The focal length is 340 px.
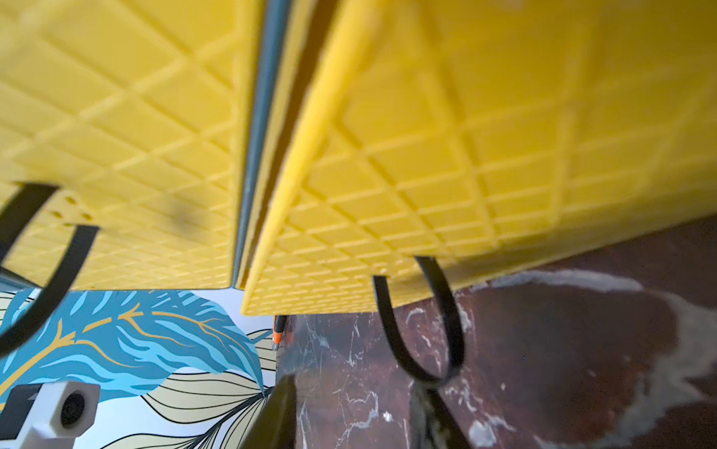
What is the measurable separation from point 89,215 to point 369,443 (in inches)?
7.16

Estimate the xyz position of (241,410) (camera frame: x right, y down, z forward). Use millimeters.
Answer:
(-197, 287, 599)

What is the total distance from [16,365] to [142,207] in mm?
660

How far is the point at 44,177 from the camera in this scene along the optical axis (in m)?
0.059

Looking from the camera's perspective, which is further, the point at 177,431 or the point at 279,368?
the point at 177,431

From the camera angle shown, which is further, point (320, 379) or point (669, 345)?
point (320, 379)

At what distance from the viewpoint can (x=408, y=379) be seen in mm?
164

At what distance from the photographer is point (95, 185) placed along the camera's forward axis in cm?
6.2

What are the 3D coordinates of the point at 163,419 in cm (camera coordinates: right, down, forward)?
(-30.5, 28.0, 55.8)

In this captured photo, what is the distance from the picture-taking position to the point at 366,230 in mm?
75

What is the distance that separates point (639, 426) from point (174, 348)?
645 mm

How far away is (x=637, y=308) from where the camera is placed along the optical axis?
75 millimetres

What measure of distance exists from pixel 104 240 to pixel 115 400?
598 millimetres

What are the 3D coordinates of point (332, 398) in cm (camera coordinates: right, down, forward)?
(-2.0, 11.9, 26.8)

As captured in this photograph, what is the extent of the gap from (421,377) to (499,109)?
0.072 metres

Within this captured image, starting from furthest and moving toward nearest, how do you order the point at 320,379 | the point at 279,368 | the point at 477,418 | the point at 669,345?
the point at 279,368 → the point at 320,379 → the point at 477,418 → the point at 669,345

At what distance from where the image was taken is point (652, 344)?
72mm

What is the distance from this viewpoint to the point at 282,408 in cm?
8.3

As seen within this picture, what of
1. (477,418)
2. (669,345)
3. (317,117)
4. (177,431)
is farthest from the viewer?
(177,431)

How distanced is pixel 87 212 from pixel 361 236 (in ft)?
0.195

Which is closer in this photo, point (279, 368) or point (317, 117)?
point (317, 117)

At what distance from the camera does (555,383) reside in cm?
9.3

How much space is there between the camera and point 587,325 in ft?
0.278
